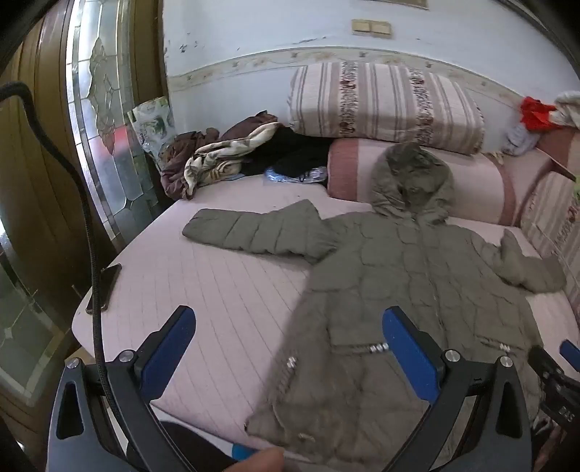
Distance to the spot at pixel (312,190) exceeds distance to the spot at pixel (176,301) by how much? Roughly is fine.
40 centimetres

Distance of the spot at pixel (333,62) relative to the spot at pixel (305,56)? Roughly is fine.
13 centimetres

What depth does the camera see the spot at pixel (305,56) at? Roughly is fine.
72 centimetres

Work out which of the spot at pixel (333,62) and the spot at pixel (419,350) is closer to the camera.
the spot at pixel (419,350)

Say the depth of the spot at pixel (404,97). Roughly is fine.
56 centimetres

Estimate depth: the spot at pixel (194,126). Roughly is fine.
107 centimetres

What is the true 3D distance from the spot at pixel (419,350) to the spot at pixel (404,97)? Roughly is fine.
80 centimetres

